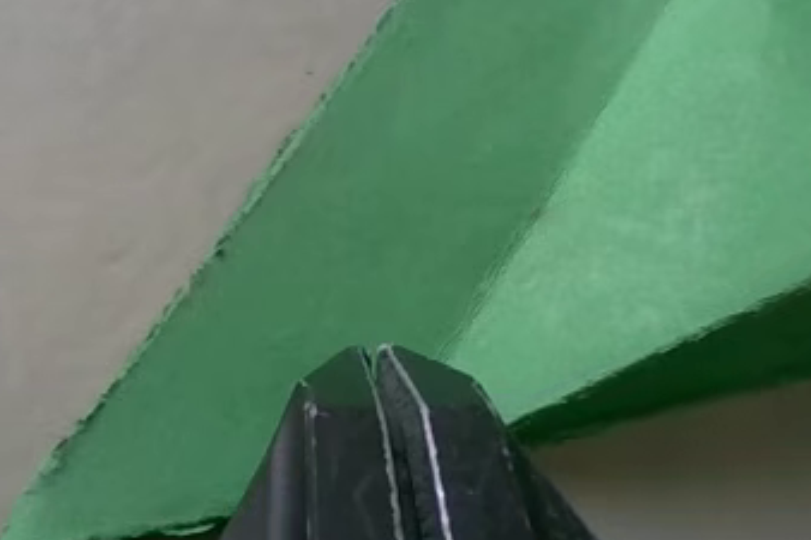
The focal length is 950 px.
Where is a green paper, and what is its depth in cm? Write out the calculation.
Position in the image: (596, 176)
Opposite edges: (321, 103), (708, 395)
Apparent span = √((708 − 321)² + (395 − 103)²) = 485 px
True span ≈ 6.2 cm
Depth = focal length × true span ÷ apparent span = 950 × 6.2 ÷ 485 = 12.1 cm
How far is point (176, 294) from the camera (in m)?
0.113
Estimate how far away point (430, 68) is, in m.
0.133
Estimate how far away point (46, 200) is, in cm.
11.8
